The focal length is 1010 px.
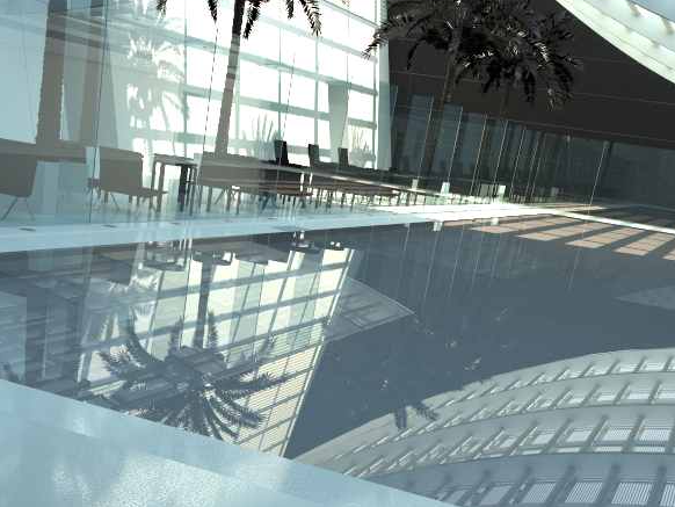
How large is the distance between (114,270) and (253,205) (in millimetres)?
7818

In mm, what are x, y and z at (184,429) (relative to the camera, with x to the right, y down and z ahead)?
(-764, 866, 5037)

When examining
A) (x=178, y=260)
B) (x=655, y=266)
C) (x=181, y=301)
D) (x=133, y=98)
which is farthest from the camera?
(x=655, y=266)

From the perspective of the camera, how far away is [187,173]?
15279mm

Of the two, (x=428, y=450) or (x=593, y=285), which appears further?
(x=593, y=285)

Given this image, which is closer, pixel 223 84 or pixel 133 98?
pixel 133 98

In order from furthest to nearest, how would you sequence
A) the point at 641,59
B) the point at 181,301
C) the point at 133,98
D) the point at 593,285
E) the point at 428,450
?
the point at 641,59 → the point at 593,285 → the point at 133,98 → the point at 181,301 → the point at 428,450

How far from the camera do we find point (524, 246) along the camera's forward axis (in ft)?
68.9

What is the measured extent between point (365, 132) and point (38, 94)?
11.0 metres

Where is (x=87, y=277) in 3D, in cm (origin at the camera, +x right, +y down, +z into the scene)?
(-226, 20, 922)

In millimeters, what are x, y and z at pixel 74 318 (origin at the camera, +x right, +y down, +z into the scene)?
(-1908, 445, 7352)

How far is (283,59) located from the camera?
17730 mm

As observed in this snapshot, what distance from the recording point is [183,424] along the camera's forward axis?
202 inches

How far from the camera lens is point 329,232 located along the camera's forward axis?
1756cm

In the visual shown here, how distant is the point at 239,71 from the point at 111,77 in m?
3.50

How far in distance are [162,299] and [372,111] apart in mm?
14106

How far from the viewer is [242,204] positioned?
17209 millimetres

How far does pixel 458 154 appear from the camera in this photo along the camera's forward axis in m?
29.4

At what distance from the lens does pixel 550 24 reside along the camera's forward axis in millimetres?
38258

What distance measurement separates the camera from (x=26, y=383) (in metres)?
5.42

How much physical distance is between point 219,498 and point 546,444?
2.54 metres

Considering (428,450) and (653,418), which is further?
(653,418)

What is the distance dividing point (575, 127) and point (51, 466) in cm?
3909
